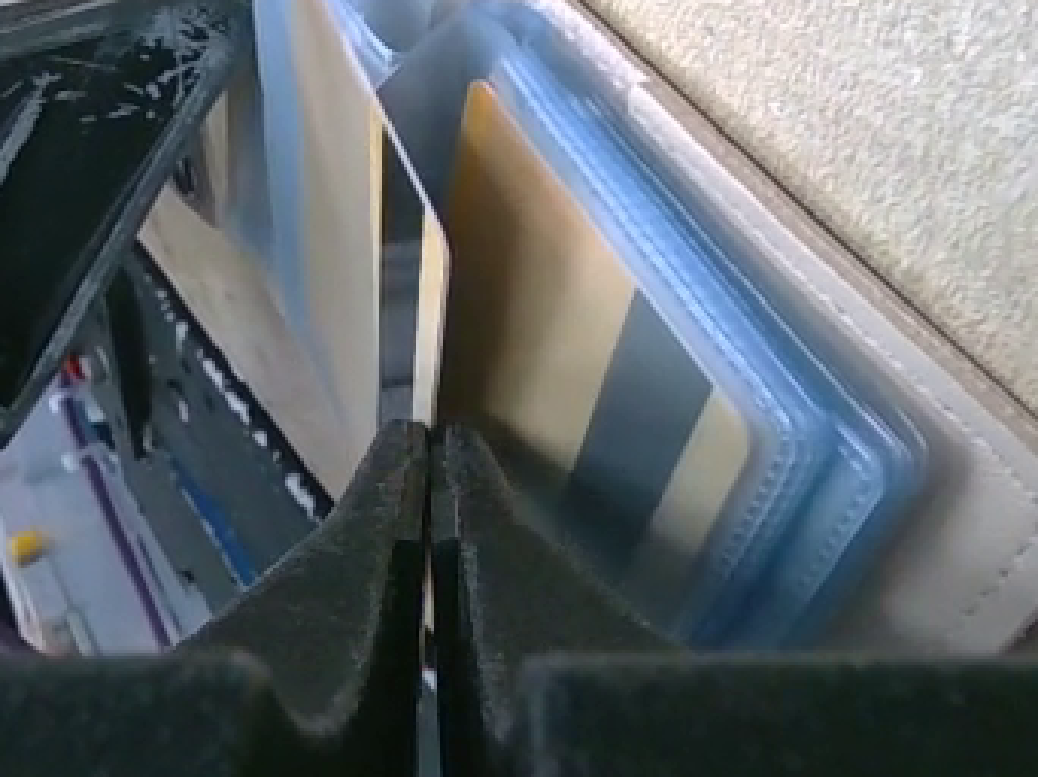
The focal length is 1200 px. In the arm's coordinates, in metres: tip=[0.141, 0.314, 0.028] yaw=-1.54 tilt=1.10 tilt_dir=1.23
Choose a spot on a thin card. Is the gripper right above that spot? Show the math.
Thin card: pixel (414, 286)
Spot straight below the gripper: (554, 400)
Offset right in the image ≈ -0.013 m
Offset up in the image ≈ 0.015 m
Image right, in the arm's axes = (cos(yaw), sin(yaw)) = (cos(-1.54), sin(-1.54)) = (0.031, -1.000)
Image up, in the arm's axes = (-sin(yaw), cos(yaw)) = (1.000, 0.031)
Move = offset right × image right + offset up × image up = -0.013 × (0.031, -1.000) + 0.015 × (1.000, 0.031) = (0.015, 0.013) m
New position = tip + move = (0.141, 0.314) + (0.015, 0.013) = (0.156, 0.327) m
Length of the move = √(0.015² + 0.013²) = 0.01985 m
Lined up (within 0.02 m)? 0.01985 < 0.02, so yes
